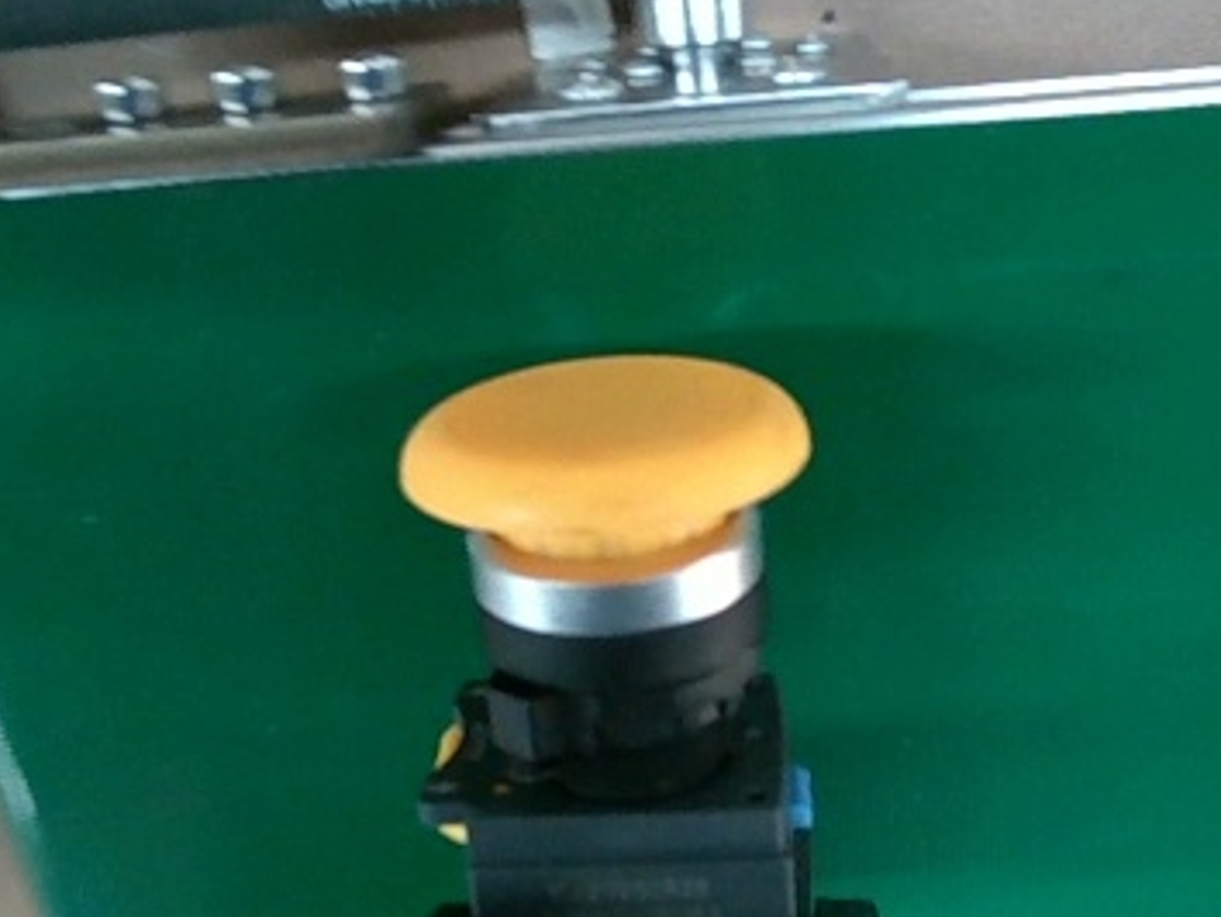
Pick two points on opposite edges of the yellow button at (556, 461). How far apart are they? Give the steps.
Real size ≈ 3.8 cm
Edges: (401, 471), (807, 447)
Size in the image = √((807 − 401)² + (471 − 447)²) = 407 px
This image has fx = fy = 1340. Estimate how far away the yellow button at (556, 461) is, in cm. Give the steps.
Depth = focal length × real size ÷ size in the image = 1340 × 3.8 ÷ 407 = 12.5 cm
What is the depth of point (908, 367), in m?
0.161
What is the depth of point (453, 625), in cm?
17.4
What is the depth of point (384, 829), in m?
0.186
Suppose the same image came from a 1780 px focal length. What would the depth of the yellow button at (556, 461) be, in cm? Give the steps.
Depth = focal length × real size ÷ size in the image = 1780 × 3.8 ÷ 407 = 16.6 cm
